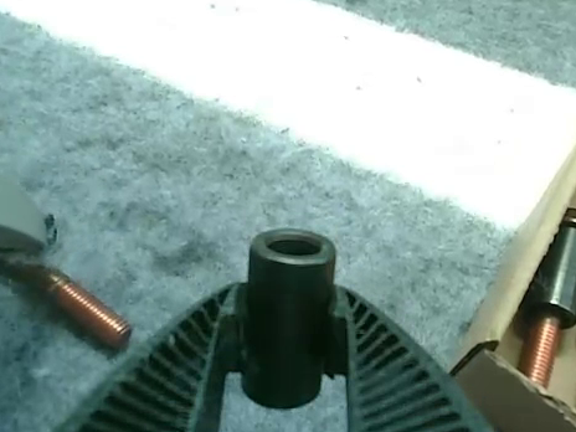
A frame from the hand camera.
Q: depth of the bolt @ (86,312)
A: 19.2 cm.
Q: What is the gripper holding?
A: A black hollow cylinder
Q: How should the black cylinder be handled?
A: Keep a steady grip on its sides and hold it upright so it doesn't slip.
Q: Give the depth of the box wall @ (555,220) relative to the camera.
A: 16.3 cm.
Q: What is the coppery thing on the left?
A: It is a copper-colored threaded rod, like a bolt.
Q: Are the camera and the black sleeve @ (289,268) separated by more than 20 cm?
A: No.
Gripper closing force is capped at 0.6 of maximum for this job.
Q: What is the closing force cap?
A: 0.6 of maximum
